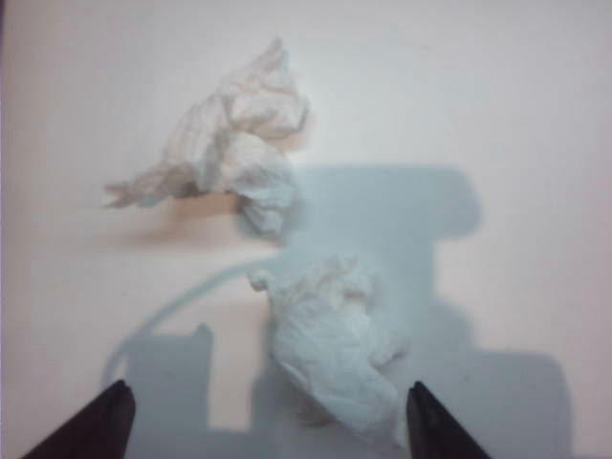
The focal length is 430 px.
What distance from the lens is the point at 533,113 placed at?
14.7 cm

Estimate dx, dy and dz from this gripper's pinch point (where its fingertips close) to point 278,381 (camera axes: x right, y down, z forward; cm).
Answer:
(-0.2, 1.5, 5.2)

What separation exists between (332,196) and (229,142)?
0.040 metres

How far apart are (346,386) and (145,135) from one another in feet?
0.393

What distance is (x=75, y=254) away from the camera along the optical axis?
0.543 ft

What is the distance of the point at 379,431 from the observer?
11.3cm

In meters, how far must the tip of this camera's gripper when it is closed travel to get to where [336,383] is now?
0.021

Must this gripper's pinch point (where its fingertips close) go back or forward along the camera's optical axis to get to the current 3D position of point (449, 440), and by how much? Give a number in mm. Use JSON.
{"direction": "back", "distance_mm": 17}

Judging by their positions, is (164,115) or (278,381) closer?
(278,381)

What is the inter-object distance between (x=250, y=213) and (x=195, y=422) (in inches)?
2.92

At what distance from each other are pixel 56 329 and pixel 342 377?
115mm

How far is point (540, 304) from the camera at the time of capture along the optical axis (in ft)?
0.455

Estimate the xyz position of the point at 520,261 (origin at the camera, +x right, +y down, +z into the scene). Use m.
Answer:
(0.068, 0.011, 0.141)

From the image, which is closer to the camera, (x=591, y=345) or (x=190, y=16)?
(x=591, y=345)

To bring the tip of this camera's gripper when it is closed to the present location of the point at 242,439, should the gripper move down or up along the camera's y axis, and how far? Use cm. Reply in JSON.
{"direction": "down", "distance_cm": 3.4}

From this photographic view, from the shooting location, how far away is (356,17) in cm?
16.2

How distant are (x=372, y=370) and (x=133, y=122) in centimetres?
12.8

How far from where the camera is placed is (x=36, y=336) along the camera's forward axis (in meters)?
0.163

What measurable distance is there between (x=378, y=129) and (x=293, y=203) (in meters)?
0.040

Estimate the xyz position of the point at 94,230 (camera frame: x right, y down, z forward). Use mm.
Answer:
(-82, 1, 166)

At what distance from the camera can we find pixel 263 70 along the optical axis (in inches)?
6.40

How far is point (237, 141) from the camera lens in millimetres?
149

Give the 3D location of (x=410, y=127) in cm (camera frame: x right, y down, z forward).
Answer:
(3.5, -3.5, 15.3)

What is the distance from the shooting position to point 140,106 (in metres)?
0.170
